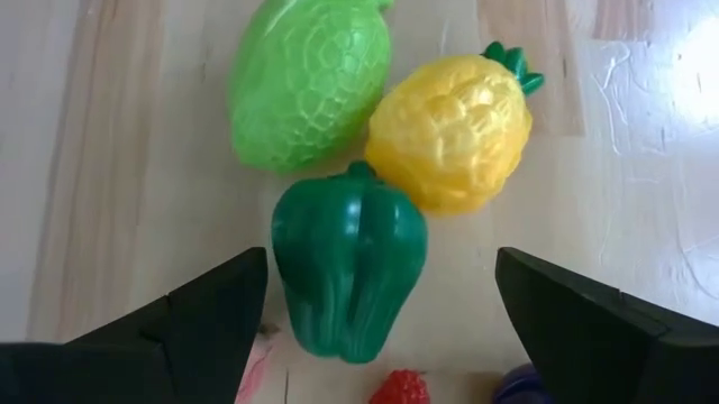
Straight-line from the fingertips, is the yellow pineapple further than 8 cm away?
Answer: No.
Which sideways direction is toward the dark green pepper for the gripper, left or right?
Answer: left
Up or down in the image: which way must the dark green pepper move to reach the yellow pineapple?
Answer: up
